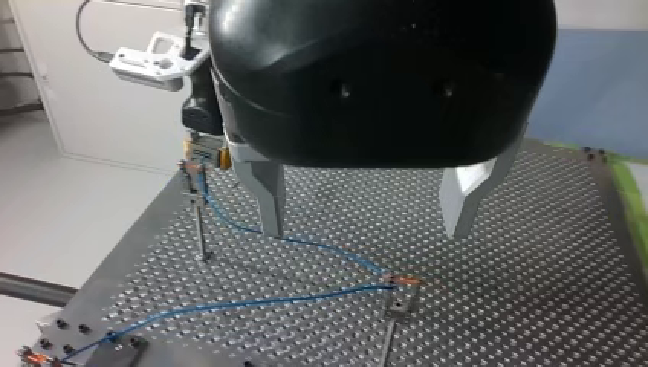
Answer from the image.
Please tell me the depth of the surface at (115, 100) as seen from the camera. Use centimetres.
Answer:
Somewhere near 178.9 cm.
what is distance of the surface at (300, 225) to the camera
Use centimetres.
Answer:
Roughly 75.5 cm from the viewpoint.
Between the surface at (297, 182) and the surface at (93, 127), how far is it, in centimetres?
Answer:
The distance is about 140.4 cm.
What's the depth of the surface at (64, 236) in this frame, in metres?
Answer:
It's 1.675 m away.
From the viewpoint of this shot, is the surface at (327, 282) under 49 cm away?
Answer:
No
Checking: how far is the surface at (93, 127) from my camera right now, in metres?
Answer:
Approximately 1.898 m.
